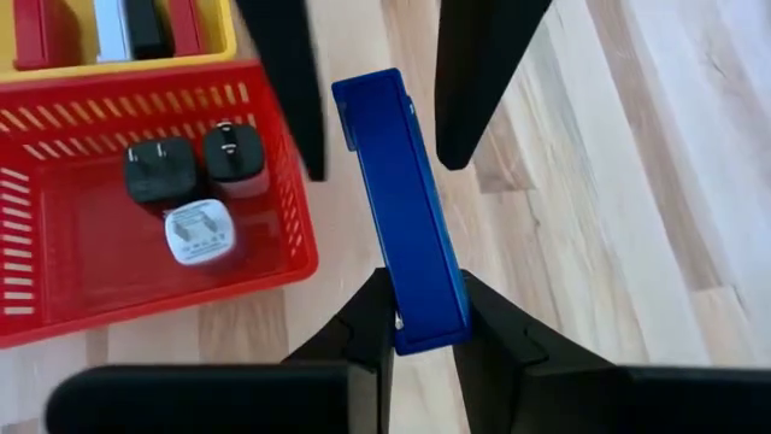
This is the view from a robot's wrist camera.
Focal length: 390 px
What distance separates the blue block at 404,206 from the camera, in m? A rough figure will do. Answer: 0.08
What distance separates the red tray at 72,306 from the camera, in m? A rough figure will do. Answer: 0.20
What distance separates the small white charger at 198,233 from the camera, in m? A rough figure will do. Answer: 0.19
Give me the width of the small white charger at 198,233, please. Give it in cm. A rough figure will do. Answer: 3
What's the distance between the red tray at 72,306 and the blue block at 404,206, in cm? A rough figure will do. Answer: 21
